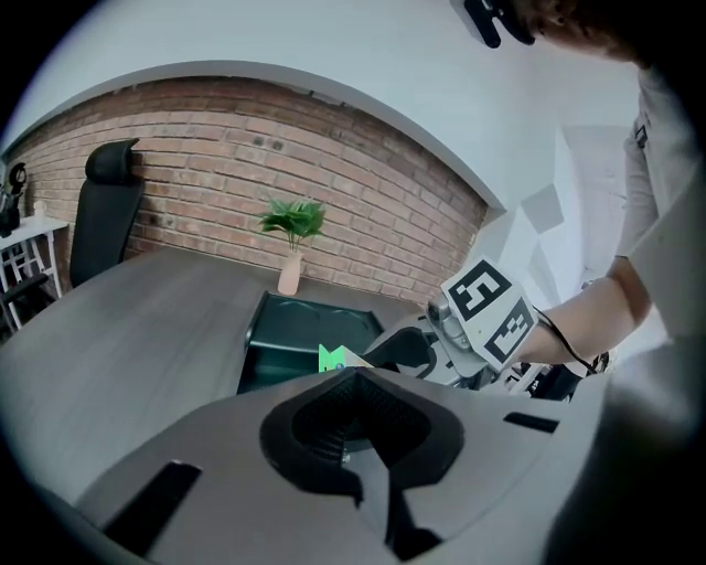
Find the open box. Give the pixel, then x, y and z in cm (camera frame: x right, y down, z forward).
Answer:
(296, 331), at (-8.8, 8.0, 25.5)

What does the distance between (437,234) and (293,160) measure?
28.45 inches

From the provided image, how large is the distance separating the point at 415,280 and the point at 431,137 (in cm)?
65.2

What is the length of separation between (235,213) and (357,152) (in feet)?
1.699

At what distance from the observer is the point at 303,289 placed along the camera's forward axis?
0.572 metres

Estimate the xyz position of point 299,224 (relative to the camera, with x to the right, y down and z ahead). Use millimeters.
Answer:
(-121, -135, 371)

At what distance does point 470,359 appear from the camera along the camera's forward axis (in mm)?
125

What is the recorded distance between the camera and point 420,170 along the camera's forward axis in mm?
625

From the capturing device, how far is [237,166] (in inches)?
18.13

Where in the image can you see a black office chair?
(105,210)

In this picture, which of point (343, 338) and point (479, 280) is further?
point (343, 338)

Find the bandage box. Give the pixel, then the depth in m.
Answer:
(332, 356), 0.186 m

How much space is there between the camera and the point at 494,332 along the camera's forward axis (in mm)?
106

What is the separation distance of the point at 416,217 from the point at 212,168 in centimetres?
86.5

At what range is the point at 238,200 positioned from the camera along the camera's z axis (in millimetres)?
510

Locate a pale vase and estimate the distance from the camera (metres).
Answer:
(289, 276), 0.482 metres

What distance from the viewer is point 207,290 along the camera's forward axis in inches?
14.21

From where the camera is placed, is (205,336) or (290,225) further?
(290,225)

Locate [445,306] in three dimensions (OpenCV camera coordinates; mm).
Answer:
(99, 26, 161)

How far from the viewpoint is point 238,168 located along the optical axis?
465mm
